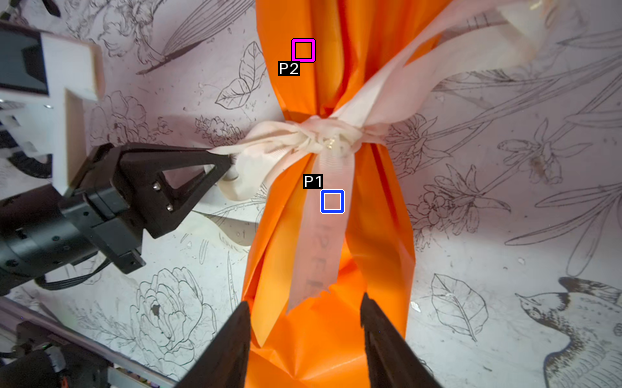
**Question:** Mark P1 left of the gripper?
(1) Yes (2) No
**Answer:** (2) No

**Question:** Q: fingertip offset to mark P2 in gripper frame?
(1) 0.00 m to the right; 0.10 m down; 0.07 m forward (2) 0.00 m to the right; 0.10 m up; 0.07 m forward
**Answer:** (2) 0.00 m to the right; 0.10 m up; 0.07 m forward

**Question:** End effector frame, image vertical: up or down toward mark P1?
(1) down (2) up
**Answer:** (2) up

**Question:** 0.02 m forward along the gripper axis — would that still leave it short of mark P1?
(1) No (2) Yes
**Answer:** (2) Yes

